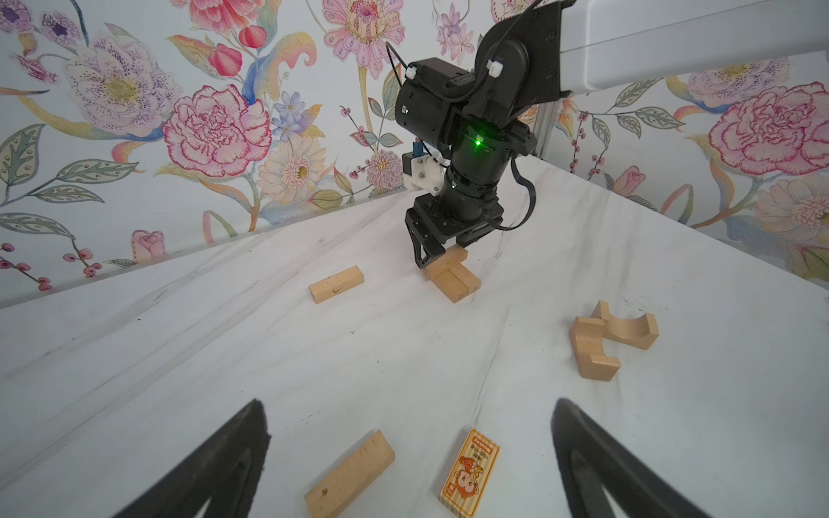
Since the plain wood block at 361,468 won't move, the bare block at 597,365 must go to the left in the image to meet it.
From the camera's view, relative to the monkey-printed block at 462,491, the bare block at 597,365 is on the right.
Vertical direction in the photo, the bare block at 597,365 to the monkey-printed block at 462,491: down.
Toward the plain wood block at 361,468, the bare block at 597,365 must move in the image in this vertical direction: down.
